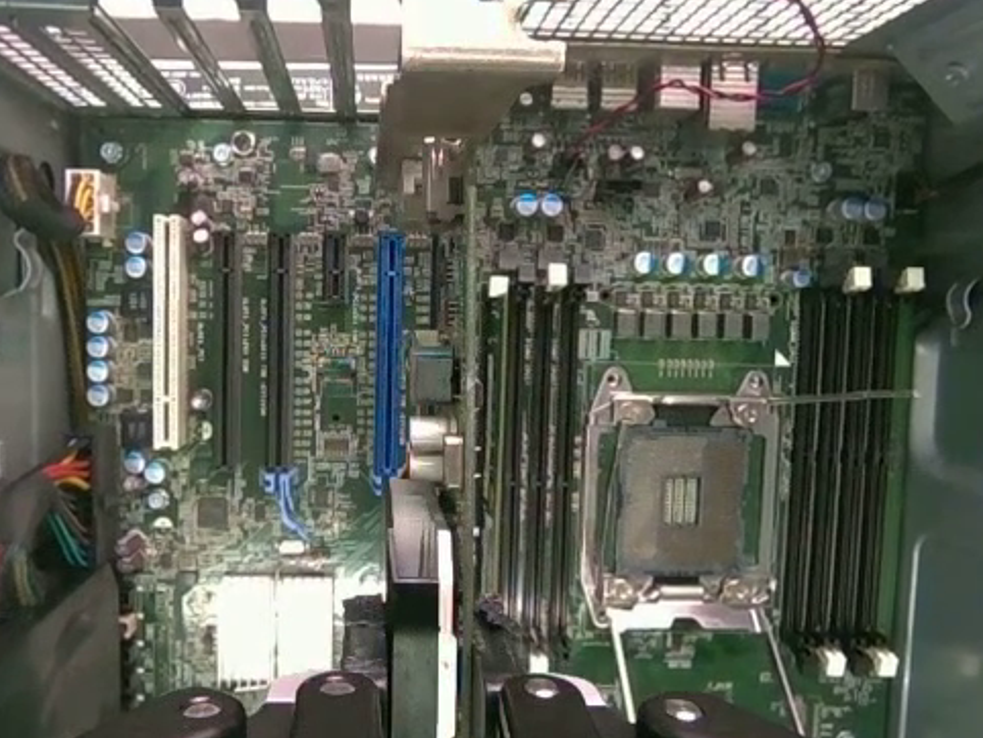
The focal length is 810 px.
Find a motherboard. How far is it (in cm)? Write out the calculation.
Location: (631, 353)
Edges: (88, 397), (905, 425)
Size in the image = √((905 - 88)² + (425 - 397)²) = 817 px
Real size ≈ 31.7 cm
Depth = focal length × real size / size in the image = 810 × 31.7 / 817 = 31.4 cm
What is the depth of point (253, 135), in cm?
30.3
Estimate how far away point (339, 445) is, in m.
0.31
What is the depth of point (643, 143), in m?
0.30
